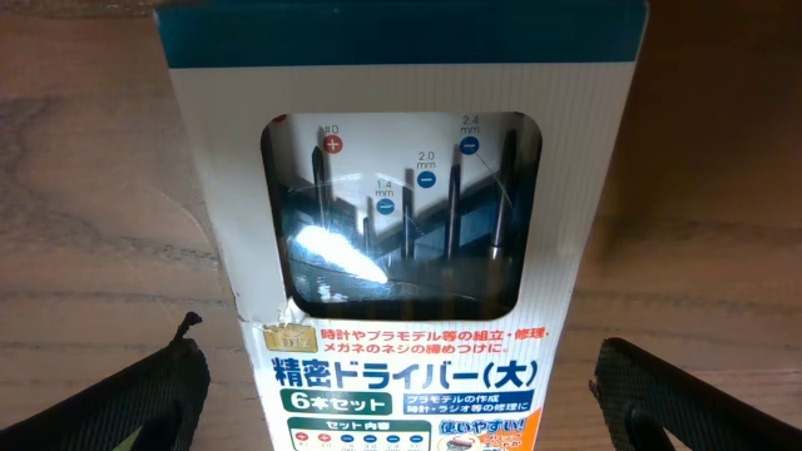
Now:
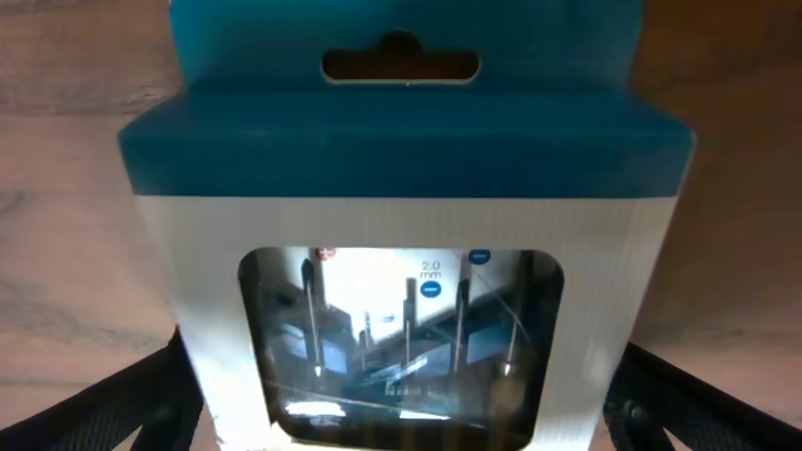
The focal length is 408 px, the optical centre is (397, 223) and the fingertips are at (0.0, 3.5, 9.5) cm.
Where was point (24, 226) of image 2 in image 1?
[51, 130]
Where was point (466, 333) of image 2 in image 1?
[459, 216]
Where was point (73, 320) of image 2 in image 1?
[96, 229]
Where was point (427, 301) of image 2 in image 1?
[424, 191]
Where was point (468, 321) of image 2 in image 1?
[459, 206]
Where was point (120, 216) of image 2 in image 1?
[140, 120]
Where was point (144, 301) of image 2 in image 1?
[163, 207]
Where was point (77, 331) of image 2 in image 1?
[100, 240]
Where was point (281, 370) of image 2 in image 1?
[296, 250]
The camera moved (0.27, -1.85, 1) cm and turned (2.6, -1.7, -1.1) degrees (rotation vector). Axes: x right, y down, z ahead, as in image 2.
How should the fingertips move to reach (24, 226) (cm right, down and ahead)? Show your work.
Match in image 1: (51, 130)
Lens distortion: small
With the camera's turn undone = (51, 130) rotated by (-2.6, 1.7, 1.1) degrees = (76, 145)
Parallax in y = 145 - 226 = -81 px
Pixels from centre = 145 - 223 = -78 px
Depth = (focal length · move down - pixels from centre · move ahead) / parallax = (408 · (-1.85) - (-78) · 1) / (-81) = (-754.8 - (-78)) / (-81) = -676.8 / (-81) = 8.4 cm
Right of the camera = (x - centre x) · depth / focal length = (24 - 397) · 8.4 / 408 = -7.7 cm
Down from the camera = (y - centre y) · depth / focal length = (226 - 223) · 8.4 / 408 = 0.1 cm
From the fingertips = (right, down, depth) - fingertips = (-7.7, 0.1, 8.4) - (0.0, 3.5, 9.5) = (-7.7, -3.4, -1.1) cm
Would closing now pinch that exact spot? no
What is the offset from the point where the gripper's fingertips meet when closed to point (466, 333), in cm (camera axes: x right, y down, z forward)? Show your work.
Match in image 1: (459, 216)
Lens distortion: small
With the camera's turn undone = (459, 216) rotated by (-2.6, 1.7, 1.1) degrees = (471, 236)
Parallax in y = 236 - 333 = -97 px
Pixels from centre = 236 - 223 = 13 px
Depth = (focal length · move down - pixels from centre · move ahead) / parallax = (408 · (-1.85) - 13 · 1) / (-97) = (-754.8 - 13) / (-97) = -767.8 / (-97) = 7.9 cm
Right of the camera = (x - centre x) · depth / focal length = (466 - 397) · 7.9 / 408 = 1.3 cm
Down from the camera = (y - centre y) · depth / focal length = (333 - 223) · 7.9 / 408 = 2.1 cm
From the fingertips = (right, down, depth) - fingertips = (1.3, 2.1, 7.9) - (0.0, 3.5, 9.5) = (1.3, -1.4, -1.6) cm
Would closing now pinch that exact spot? no
